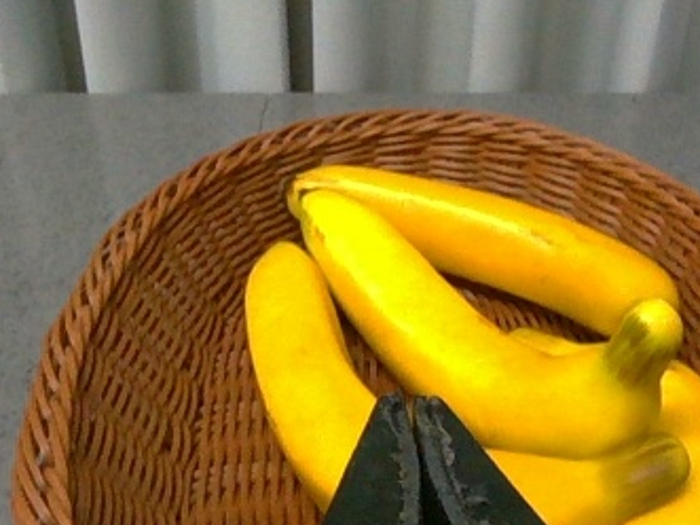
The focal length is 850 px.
### Please report the distance between the lens and the yellow bananas at (x=481, y=341). No need to be exact. Reply in plain English.
Roughly 303 mm.

### Could you estimate how far point (x=633, y=369) is from the camera? No need to be exact. Reply in plain English.
Roughly 240 mm.

### How big is the depth gap between point (x=476, y=422) and point (x=383, y=466)? No need to be exact. Reply in plain English.
Looks like 198 mm.

### Give me the range from the camera to point (x=318, y=142). No need to be exact. Reply in plain English.
Around 415 mm.

### Camera-wise, point (x=180, y=441) or point (x=514, y=248), which is closer? Reply in plain English.
Point (x=180, y=441), it seems.

